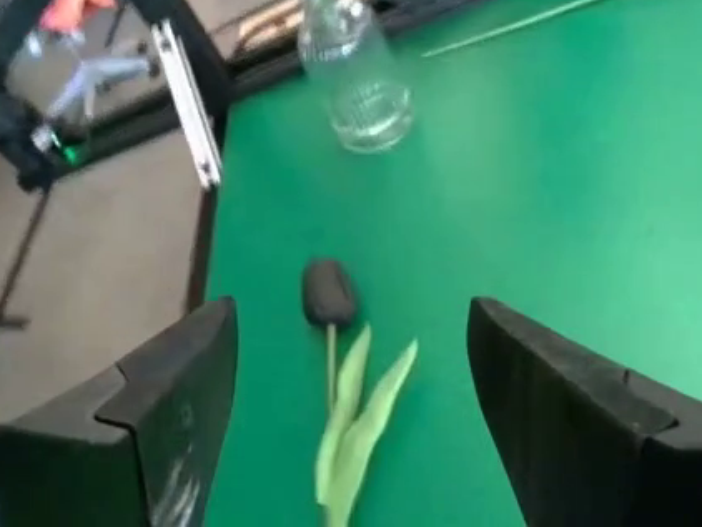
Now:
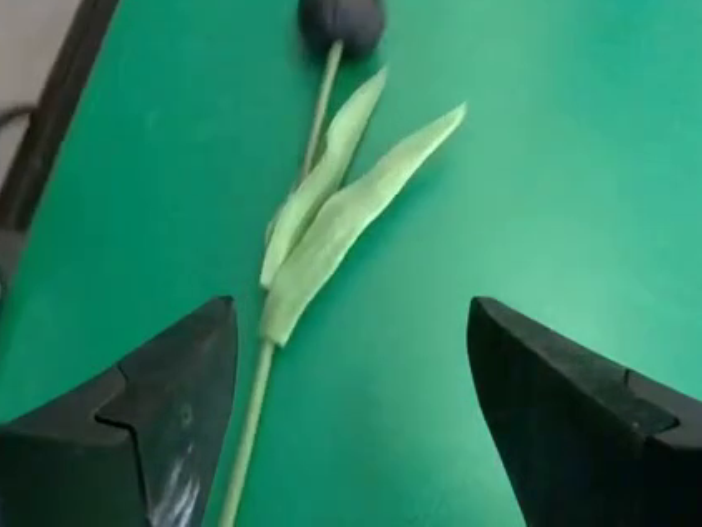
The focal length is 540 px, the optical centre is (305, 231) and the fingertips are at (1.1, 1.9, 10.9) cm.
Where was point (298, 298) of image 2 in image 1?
[344, 504]
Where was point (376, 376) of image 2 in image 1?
out of view
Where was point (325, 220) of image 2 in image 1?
[348, 445]
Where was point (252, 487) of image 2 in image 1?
out of view
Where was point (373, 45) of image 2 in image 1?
[354, 318]
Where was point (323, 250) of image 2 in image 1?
[351, 466]
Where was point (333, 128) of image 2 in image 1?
[341, 378]
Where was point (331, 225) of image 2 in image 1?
[353, 448]
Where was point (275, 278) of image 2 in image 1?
[326, 493]
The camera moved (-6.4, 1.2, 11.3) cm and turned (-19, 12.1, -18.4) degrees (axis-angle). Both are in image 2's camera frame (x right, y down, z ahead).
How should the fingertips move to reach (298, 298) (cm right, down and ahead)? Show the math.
Match in image 1: (344, 504)
Lens distortion: small
With the camera's turn undone = (344, 504) rotated by (19, -12.1, 18.4) degrees = (178, 292)
Shift in x = 178 - 298 = -120 px
Pixels from centre = 178 - 305 = -127 px
Depth = (focal length · move right - pixels from centre · move ahead) / shift = (540 · (-6.4) - (-127) · 11.3) / (-120) = (-3456 - (-1435.1)) / (-120) = -2020.9 / (-120) = 16.8 cm
Right of the camera = (x - centre x) · depth / focal length = (298 - 305) · 16.8 / 540 = -0.2 cm
Down from the camera = (y - centre y) · depth / focal length = (298 - 231) · 16.8 / 540 = 2.1 cm
Offset = (right, down, depth) - fingertips = (-0.2, 2.1, 16.8) - (1.1, 1.9, 10.9) = (-1.3, 0.2, 5.9) cm
If I closed now, would that point be between the fingertips? no
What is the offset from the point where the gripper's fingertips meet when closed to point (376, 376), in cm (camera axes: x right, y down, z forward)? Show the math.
Match in image 1: out of view, so can't triangulate
Depth by eye ≈ 16.5 cm
Right of the camera = (x - centre x) · depth / focal length = (376 - 305) · 16.5 / 540 = 2.2 cm
Down from the camera = (y - centre y) · depth / focal length = (376 - 231) · 16.5 / 540 = 4.4 cm
Offset = (right, down, depth) - fingertips = (2.2, 4.4, 16.5) - (1.1, 1.9, 10.9) = (1.1, 2.5, 5.6) cm
If I closed now, would that point be between the fingertips? no
